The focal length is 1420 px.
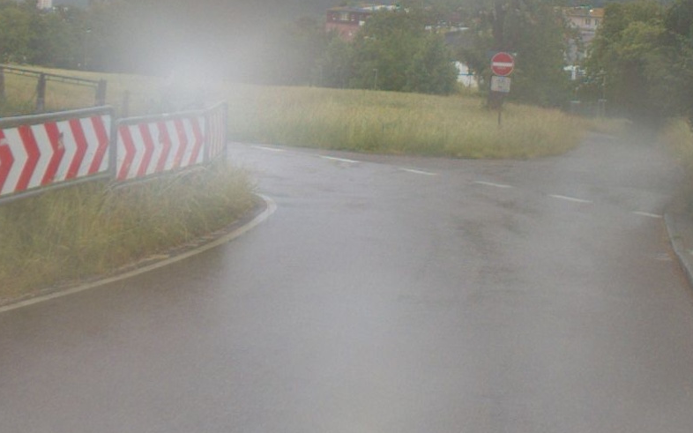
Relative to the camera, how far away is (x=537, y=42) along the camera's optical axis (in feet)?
190

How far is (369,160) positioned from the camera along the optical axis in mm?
30745

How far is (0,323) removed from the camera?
35.8ft

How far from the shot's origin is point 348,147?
34308 millimetres

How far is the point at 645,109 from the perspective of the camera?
6780cm

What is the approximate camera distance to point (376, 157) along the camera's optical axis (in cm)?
3325

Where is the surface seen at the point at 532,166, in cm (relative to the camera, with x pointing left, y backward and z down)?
(-436, -3331, -112)

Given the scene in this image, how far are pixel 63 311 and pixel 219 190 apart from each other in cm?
469

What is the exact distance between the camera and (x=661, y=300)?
38.5 feet

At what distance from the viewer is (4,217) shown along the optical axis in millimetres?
11454

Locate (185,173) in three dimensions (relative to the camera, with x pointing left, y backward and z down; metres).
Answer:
(1.70, -15.12, -0.44)

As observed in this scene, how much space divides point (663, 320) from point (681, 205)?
13.9 m

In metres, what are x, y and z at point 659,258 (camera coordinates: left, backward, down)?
(-3.39, -15.40, 0.43)

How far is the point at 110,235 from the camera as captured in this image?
12935 mm

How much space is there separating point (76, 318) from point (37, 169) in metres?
1.66
